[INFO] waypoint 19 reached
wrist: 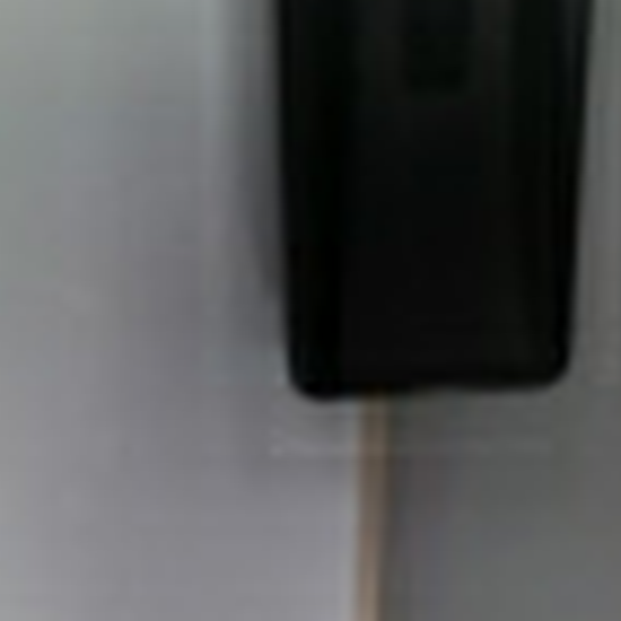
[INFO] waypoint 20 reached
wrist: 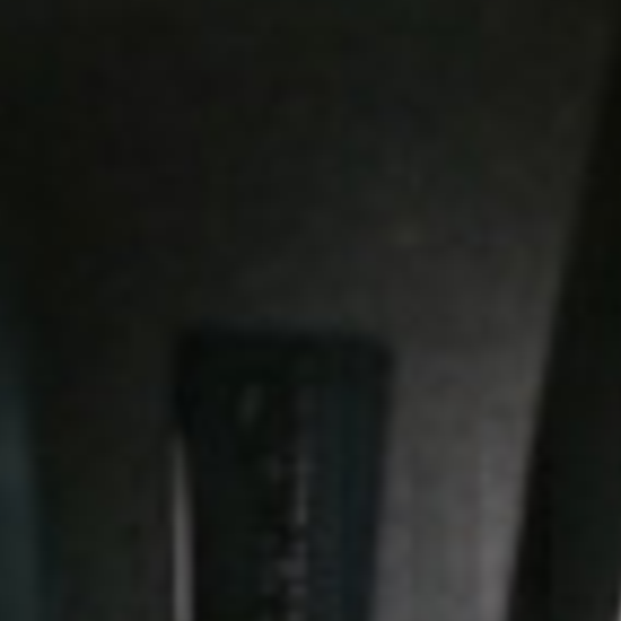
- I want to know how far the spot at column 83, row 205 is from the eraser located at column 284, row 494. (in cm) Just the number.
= 1.7
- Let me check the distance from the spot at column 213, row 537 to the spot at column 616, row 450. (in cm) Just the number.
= 2.1
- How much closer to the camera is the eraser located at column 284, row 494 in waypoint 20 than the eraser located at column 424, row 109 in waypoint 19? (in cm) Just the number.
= 14.5
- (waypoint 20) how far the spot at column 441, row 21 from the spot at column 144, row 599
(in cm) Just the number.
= 3.4
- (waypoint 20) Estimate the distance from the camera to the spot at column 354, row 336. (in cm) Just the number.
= 6.0
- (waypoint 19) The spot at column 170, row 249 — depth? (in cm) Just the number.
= 25.0
